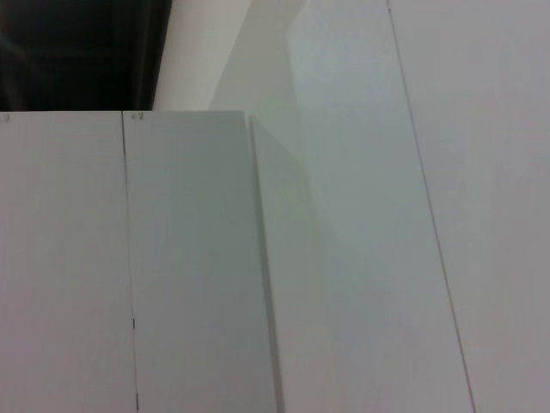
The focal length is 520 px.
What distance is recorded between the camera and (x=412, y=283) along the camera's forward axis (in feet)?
2.374

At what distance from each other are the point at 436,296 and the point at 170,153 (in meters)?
0.942

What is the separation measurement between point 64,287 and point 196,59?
1.094m

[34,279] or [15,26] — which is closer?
[34,279]

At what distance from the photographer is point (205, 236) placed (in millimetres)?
1385

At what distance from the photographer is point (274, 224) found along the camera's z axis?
129.1 cm

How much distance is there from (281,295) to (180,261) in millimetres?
287

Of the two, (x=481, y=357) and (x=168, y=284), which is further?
(x=168, y=284)

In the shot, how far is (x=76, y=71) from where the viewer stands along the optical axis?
3795mm

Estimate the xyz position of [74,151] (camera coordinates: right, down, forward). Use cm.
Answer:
(-54.5, -14.9, 138.4)

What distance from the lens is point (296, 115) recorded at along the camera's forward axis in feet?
3.594

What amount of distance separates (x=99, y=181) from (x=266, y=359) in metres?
0.638

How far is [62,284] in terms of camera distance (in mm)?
1301

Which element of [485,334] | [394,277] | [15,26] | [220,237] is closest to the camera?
[485,334]

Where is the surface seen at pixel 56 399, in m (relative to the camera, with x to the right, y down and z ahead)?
(-0.530, 0.452, 1.241)

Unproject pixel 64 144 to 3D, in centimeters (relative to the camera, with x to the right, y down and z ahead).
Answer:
(-57.1, -16.7, 138.3)

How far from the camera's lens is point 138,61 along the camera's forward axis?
3182mm

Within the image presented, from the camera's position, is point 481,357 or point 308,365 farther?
point 308,365

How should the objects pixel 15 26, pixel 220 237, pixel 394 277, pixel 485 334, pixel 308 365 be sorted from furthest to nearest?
pixel 15 26 → pixel 220 237 → pixel 308 365 → pixel 394 277 → pixel 485 334

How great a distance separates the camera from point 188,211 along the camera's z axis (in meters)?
1.395

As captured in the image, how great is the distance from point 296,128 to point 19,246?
759 millimetres

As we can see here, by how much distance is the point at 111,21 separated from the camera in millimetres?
3373

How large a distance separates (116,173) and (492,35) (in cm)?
106.5
